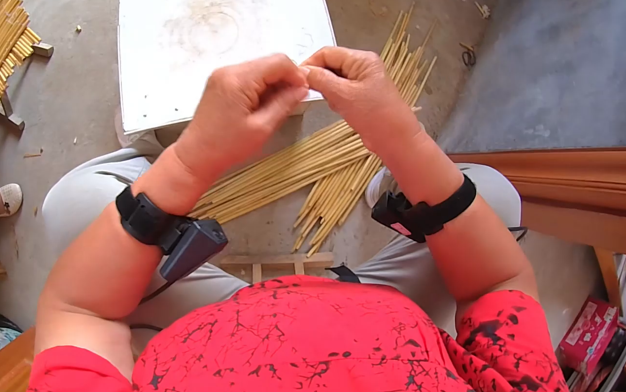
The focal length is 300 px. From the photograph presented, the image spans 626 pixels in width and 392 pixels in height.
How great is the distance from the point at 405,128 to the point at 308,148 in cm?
51.0

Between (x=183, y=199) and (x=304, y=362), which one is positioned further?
(x=183, y=199)

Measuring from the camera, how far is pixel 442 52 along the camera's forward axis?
809 millimetres

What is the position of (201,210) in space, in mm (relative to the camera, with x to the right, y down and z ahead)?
(-281, 40, 720)

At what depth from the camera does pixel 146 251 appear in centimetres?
22.8

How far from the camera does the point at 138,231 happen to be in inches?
8.44

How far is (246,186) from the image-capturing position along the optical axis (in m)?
0.72

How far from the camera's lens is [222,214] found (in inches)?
28.33

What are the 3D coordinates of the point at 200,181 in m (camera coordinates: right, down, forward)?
(-0.089, -0.011, 0.224)

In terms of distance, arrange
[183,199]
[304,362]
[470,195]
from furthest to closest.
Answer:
[470,195] → [183,199] → [304,362]

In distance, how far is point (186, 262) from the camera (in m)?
0.24

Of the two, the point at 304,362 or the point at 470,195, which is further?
the point at 470,195

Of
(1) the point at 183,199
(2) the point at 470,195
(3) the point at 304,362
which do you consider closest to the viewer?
(3) the point at 304,362

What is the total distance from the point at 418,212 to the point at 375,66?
0.450 feet

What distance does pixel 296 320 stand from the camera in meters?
0.24

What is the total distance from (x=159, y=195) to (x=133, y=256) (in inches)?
2.45

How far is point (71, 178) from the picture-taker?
0.829 ft

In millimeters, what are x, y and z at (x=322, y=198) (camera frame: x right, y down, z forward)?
(24, 5, 746)

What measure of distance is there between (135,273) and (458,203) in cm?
30.0

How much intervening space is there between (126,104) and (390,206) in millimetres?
464

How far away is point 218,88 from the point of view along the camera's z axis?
202 millimetres

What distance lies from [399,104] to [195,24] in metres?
0.43
